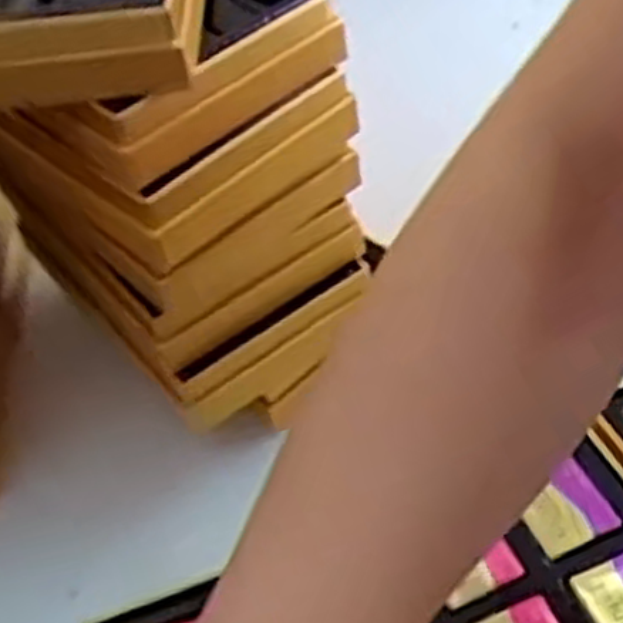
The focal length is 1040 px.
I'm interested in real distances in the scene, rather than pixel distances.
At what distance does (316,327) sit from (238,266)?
0.182 ft

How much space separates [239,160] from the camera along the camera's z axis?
0.382 metres

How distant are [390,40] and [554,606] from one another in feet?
2.155

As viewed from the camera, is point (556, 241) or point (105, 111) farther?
point (105, 111)

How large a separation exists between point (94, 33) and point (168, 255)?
8.4 cm

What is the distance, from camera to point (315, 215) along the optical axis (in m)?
0.433

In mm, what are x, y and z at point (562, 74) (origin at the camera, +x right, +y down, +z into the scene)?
(67, -63, 271)

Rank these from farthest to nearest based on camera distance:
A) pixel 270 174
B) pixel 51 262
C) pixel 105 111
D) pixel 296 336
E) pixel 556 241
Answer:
pixel 51 262 → pixel 296 336 → pixel 270 174 → pixel 105 111 → pixel 556 241

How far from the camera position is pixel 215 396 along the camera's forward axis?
442mm

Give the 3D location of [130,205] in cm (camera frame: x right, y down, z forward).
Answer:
(-6.4, -3.8, 36.8)

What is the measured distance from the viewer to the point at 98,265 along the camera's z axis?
439 millimetres

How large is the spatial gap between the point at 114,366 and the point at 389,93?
0.509m

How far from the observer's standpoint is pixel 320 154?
414mm

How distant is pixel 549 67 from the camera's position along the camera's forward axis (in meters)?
0.274

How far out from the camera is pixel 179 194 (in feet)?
1.209

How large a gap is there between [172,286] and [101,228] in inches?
1.52

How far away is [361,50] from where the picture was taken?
922mm

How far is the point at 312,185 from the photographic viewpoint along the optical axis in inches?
16.59

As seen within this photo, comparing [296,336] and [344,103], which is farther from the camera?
[296,336]

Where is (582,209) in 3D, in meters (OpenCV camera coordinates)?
(0.066, -0.025, 0.252)

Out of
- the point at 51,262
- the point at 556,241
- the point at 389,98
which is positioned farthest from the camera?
the point at 389,98

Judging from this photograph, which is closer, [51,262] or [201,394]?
[201,394]

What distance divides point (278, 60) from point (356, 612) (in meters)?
0.205
